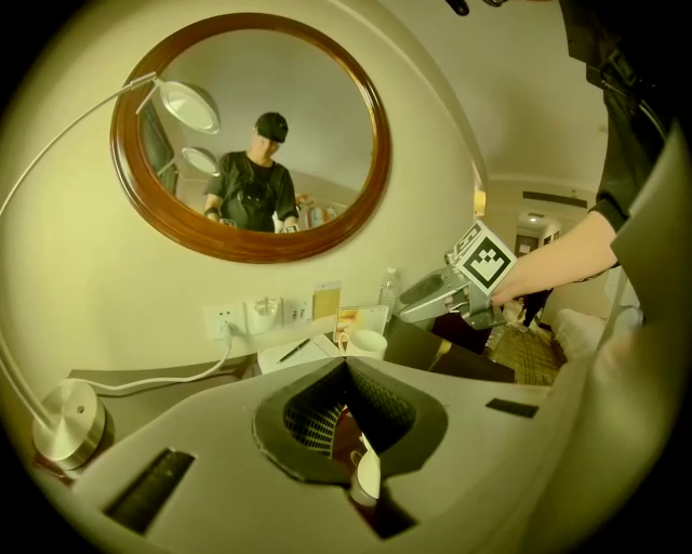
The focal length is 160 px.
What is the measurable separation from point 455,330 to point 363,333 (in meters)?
1.09

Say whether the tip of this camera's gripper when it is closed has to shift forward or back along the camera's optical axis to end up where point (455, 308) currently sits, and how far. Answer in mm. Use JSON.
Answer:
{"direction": "forward", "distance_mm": 102}

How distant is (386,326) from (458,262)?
0.47m

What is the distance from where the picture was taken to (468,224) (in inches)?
61.50

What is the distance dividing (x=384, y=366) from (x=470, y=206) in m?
2.23

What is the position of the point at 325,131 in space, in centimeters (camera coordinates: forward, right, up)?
(37.1, -4.4, 39.8)

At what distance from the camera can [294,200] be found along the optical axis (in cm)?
36.9

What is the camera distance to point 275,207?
1.129 ft

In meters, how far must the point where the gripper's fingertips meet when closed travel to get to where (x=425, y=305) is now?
0.16

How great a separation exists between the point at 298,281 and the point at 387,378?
385mm

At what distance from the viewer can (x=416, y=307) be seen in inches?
9.18

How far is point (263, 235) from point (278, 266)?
89 mm

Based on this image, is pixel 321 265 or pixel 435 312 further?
pixel 321 265

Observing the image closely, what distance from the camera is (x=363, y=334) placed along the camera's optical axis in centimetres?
35.9

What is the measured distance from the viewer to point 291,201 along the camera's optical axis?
1.198 ft

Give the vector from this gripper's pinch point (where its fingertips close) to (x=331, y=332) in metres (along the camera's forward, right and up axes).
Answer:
(0.418, -0.043, -0.148)

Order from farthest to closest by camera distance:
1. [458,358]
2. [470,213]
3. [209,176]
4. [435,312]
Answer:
[470,213] → [458,358] → [209,176] → [435,312]

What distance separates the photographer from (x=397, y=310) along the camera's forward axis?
2.674 feet

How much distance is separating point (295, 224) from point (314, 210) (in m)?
0.07

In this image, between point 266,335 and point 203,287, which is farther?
point 266,335

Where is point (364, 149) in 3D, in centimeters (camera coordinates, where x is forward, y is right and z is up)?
(47.0, 7.8, 41.6)

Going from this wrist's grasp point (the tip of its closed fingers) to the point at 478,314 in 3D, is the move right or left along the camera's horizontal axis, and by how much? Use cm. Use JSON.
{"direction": "right", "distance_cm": 20.0}

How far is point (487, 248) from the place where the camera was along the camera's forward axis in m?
0.17

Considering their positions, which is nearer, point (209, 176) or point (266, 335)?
point (209, 176)

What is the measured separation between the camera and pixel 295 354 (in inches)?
15.39

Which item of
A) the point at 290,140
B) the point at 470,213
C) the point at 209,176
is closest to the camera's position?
the point at 209,176

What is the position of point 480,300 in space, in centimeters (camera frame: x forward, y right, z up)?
(18.7, 19.5, -3.8)
